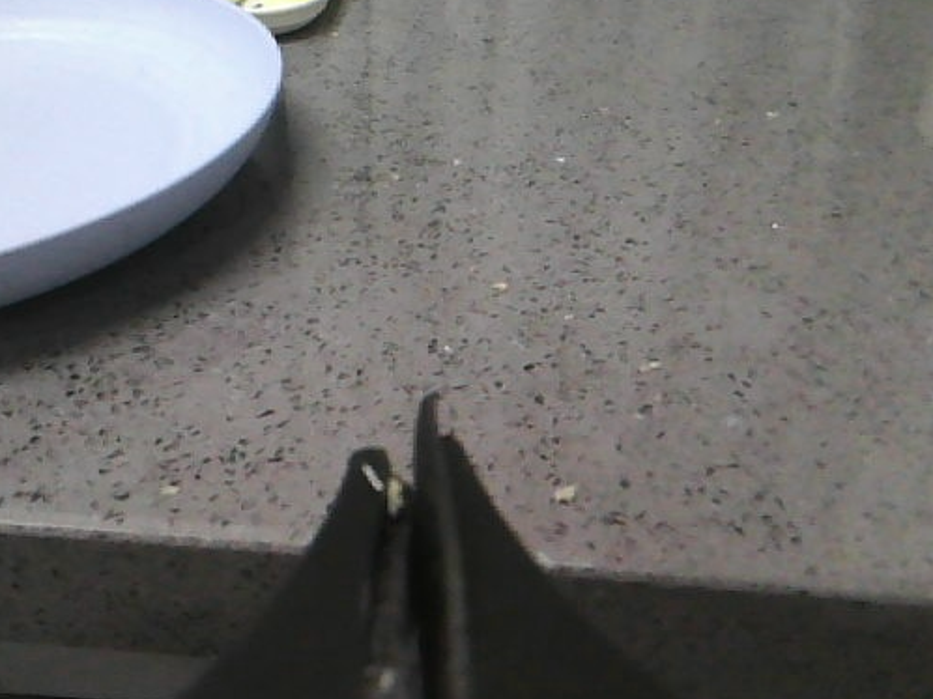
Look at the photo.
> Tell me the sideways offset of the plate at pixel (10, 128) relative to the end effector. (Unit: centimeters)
Estimate: 13.5 cm left.
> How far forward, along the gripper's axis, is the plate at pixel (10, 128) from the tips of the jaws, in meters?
Still 0.214 m.
